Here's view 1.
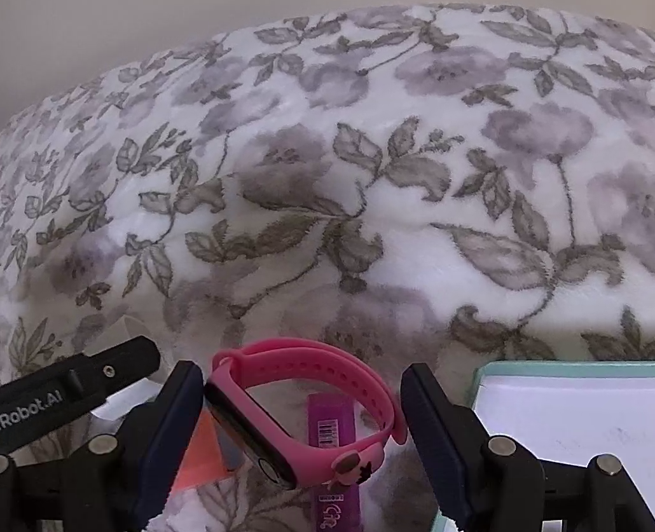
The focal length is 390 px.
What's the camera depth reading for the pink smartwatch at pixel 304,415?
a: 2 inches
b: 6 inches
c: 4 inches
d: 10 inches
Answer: b
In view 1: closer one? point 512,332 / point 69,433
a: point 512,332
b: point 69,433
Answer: a
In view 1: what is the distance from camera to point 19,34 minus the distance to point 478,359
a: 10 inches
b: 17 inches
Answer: a
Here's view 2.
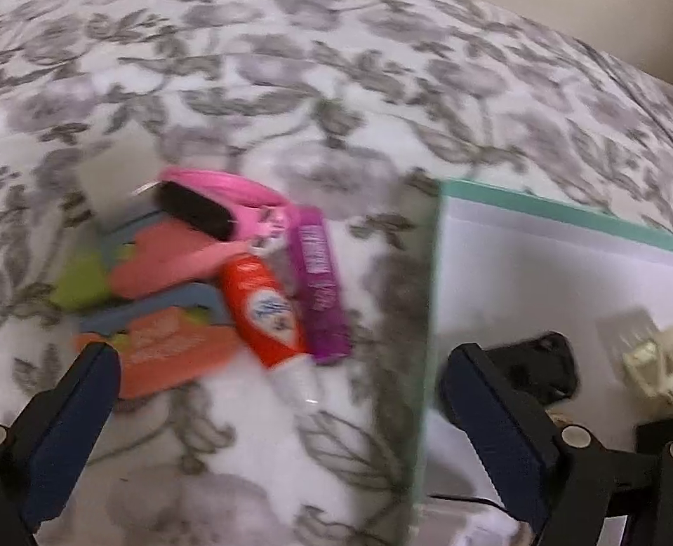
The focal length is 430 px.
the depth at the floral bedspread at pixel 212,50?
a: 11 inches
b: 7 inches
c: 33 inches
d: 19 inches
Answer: a
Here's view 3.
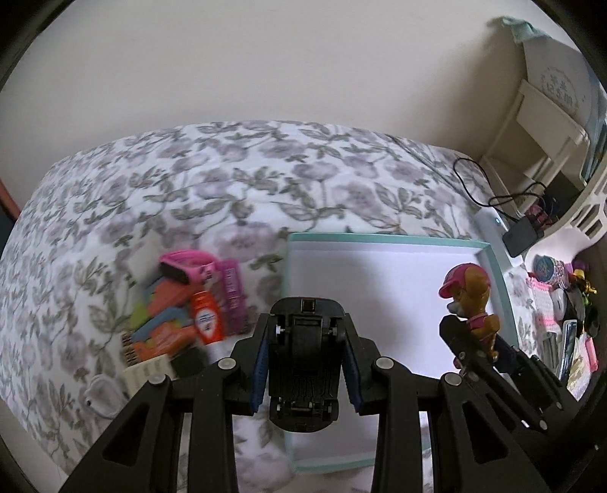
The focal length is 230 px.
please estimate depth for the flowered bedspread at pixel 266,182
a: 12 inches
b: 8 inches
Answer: a
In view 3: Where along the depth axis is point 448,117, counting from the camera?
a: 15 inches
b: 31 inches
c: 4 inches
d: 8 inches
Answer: a
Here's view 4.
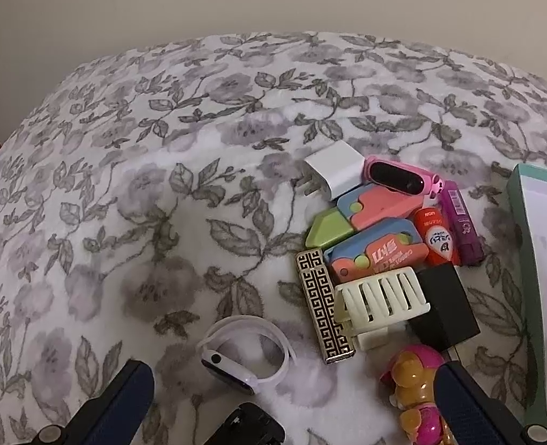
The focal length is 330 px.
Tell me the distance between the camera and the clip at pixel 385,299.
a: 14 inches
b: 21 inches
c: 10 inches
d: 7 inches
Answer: d
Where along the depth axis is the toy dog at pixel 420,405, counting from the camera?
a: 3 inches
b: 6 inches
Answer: b
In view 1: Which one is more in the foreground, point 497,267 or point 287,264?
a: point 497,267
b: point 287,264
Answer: a
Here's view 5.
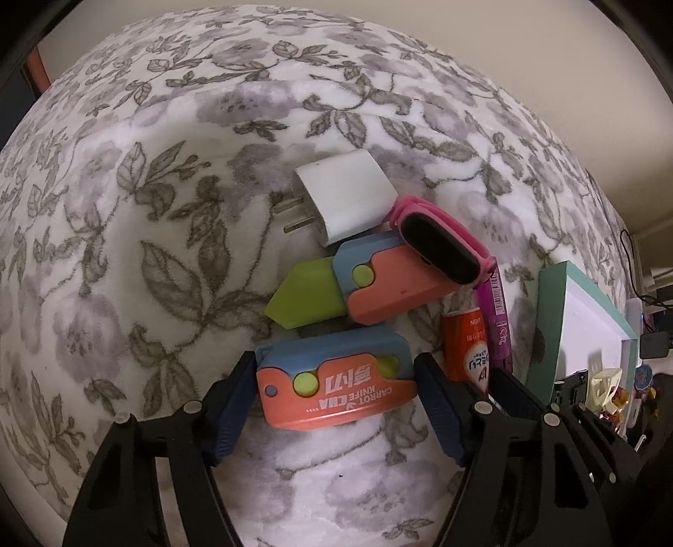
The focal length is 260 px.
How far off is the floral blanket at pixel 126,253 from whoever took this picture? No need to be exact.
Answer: 5 inches.
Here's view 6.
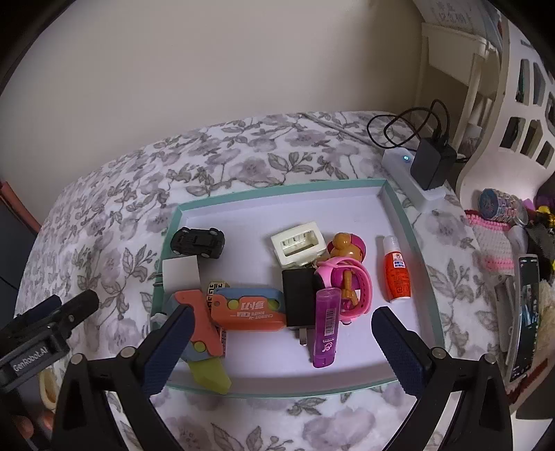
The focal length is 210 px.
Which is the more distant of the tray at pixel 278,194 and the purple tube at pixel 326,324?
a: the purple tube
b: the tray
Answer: b
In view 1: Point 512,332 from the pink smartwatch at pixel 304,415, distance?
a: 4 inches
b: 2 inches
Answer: a
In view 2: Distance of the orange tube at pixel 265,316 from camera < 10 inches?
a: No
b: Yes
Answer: b
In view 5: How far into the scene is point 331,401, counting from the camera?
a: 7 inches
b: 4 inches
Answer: b
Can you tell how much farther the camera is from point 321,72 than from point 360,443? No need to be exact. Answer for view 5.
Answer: 2 inches.
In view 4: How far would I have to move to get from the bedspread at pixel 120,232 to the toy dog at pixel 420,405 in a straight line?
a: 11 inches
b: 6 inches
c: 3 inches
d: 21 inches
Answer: a
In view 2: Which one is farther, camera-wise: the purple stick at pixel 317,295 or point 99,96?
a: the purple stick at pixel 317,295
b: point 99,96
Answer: b
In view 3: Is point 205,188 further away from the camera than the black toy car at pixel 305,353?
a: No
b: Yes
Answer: b
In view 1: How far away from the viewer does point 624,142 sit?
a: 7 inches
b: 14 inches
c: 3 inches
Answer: a
